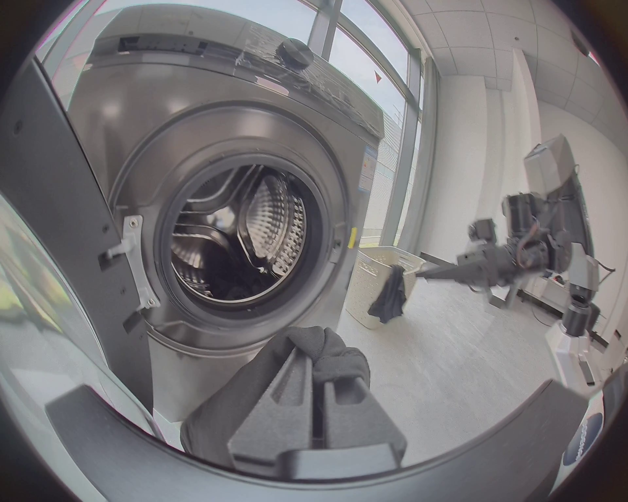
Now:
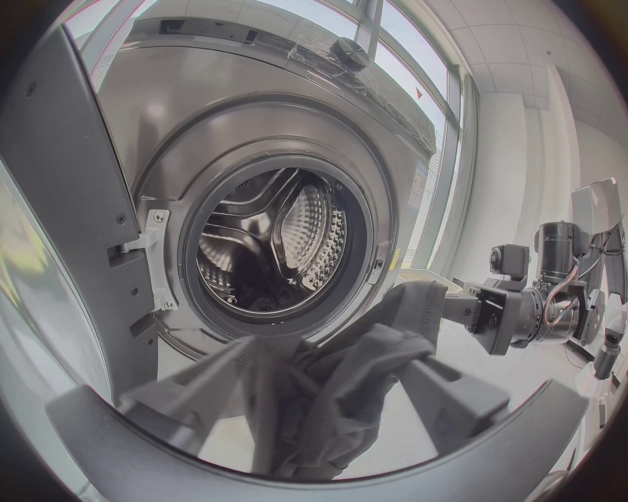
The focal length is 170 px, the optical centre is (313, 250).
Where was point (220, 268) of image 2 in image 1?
[193, 266]
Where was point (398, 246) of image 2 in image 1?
[353, 226]
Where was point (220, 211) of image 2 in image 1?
[186, 210]
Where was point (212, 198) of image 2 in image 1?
[178, 200]
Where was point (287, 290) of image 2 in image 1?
[258, 278]
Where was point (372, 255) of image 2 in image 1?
[330, 236]
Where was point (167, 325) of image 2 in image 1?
[152, 321]
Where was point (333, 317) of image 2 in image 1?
[302, 296]
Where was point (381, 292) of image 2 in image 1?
[343, 270]
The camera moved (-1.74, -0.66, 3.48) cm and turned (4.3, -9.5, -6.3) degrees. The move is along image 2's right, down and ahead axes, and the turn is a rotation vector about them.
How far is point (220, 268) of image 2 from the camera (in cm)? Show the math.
In image 1: (193, 266)
Lens distortion: too large to triangulate
Depth ≈ 47.2 cm
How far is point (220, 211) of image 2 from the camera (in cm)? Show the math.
In image 1: (186, 210)
Lens distortion: too large to triangulate
Depth ≈ 42.1 cm
